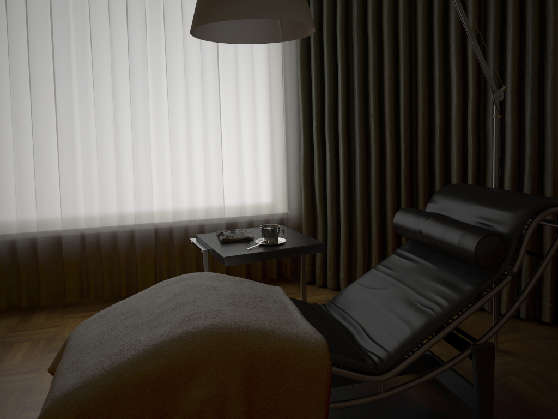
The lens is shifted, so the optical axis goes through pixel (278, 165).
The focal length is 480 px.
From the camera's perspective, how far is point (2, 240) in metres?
2.85

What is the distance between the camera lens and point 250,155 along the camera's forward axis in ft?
10.6

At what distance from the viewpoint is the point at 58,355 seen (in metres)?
1.77

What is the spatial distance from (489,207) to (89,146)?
2.29 meters

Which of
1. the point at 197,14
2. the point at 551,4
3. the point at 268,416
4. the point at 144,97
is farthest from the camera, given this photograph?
the point at 144,97

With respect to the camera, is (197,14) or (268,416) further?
(197,14)

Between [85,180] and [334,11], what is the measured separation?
1875 millimetres

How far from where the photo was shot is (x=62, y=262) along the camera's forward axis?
298cm

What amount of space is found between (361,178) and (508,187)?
82cm

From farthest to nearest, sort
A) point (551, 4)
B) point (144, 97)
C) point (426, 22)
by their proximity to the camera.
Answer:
point (144, 97)
point (426, 22)
point (551, 4)

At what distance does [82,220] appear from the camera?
3.01 meters

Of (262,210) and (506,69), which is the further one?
(262,210)

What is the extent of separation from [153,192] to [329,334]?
179cm

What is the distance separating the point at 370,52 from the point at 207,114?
1.09 metres

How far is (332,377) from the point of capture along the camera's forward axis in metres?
1.78

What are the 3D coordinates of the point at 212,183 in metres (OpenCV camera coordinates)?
(-0.44, 0.11, 3.16)

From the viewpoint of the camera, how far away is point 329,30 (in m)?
3.02

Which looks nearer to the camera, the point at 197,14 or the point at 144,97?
the point at 197,14

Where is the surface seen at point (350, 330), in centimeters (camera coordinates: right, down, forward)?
(26, 61, 177)

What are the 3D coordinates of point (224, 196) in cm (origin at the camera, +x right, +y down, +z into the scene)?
(-37, 20, 321)

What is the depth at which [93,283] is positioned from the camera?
301cm

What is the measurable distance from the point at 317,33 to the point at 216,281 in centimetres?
187

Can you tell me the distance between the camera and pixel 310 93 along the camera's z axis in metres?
3.19
